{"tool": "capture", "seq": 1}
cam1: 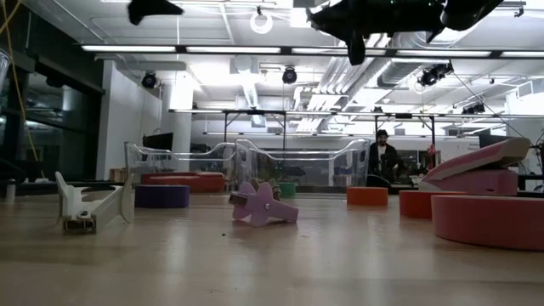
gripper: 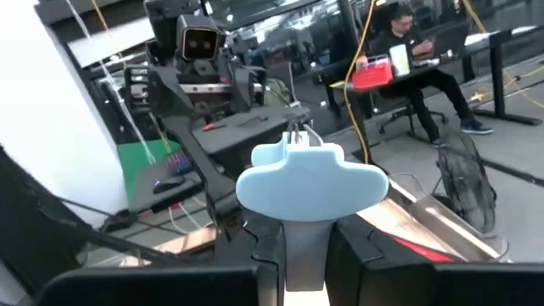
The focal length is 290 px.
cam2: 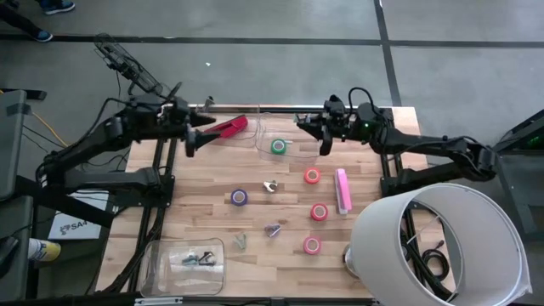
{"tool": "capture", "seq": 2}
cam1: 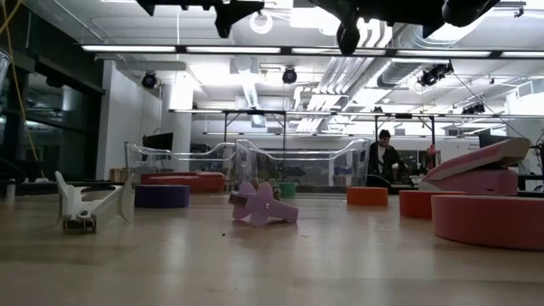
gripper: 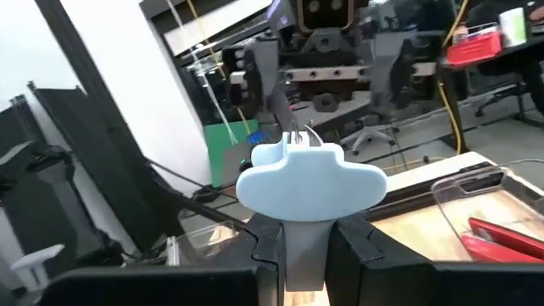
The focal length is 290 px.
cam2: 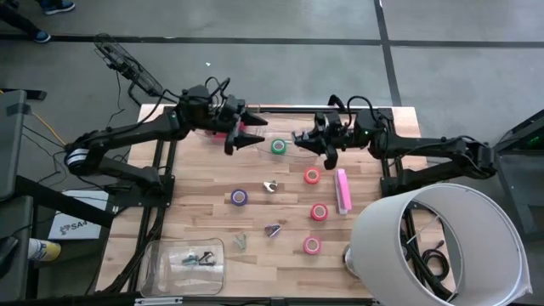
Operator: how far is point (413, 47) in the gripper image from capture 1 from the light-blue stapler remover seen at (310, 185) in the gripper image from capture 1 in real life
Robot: Somewhere around 8.8 ft.
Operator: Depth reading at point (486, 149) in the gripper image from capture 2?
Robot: Its depth is about 7.3 ft.
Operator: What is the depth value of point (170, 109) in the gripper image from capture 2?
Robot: Looks like 11.1 ft.
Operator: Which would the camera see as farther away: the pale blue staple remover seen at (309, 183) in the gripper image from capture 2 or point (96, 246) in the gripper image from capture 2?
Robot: Point (96, 246) in the gripper image from capture 2 is further away.
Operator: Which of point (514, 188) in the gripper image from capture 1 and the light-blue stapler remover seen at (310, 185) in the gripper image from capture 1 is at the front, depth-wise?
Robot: the light-blue stapler remover seen at (310, 185) in the gripper image from capture 1
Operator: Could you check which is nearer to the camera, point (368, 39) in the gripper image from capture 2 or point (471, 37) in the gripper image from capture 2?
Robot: Point (368, 39) in the gripper image from capture 2.
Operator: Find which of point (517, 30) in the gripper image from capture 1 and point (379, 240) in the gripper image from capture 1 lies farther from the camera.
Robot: Point (517, 30) in the gripper image from capture 1, I'd say.
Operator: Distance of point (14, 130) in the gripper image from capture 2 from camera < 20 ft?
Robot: yes
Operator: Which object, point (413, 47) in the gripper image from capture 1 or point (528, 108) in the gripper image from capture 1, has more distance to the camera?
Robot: Point (528, 108) in the gripper image from capture 1.
